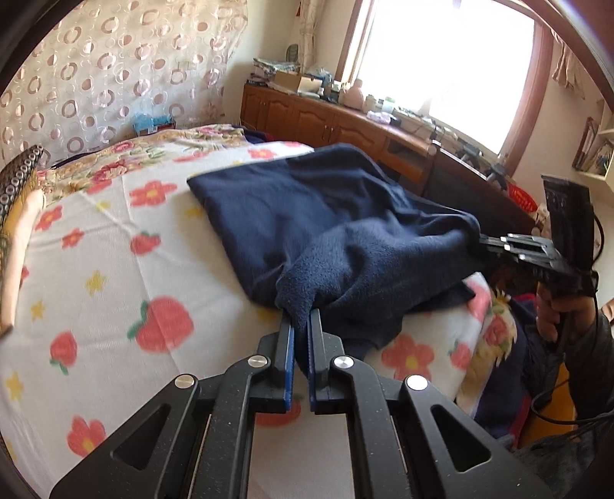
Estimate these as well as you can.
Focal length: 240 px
> How far is the navy fleece garment located at 338,215 from where the picture was taken, in cm? Answer in a sentence.
The image puts the navy fleece garment located at 338,215 at a depth of 27.6 centimeters.
> Given the bed located at 115,238 and the spot at pixel 397,296, return the one closer to the camera. Answer in a sentence.
Comparing how far the bed located at 115,238 and the spot at pixel 397,296 are from the camera, the nearer is the spot at pixel 397,296.
> From where this photo was taken, how far away is the spot at pixel 333,303, in cm? Answer in a sentence.
The depth of the spot at pixel 333,303 is 13.7 centimeters.
> Depth to the spot at pixel 350,70, please. In cm, please. Answer in a sentence.
The scene depth at the spot at pixel 350,70 is 142.0 centimeters.
> How far off is the spot at pixel 297,201 from whoever took this picture, in cm? Answer in a sentence.
The range from the camera to the spot at pixel 297,201 is 27.6 centimeters.
> Say whether the spot at pixel 210,288 sits closer to the lens than the spot at pixel 291,450 does. Yes or no?
no
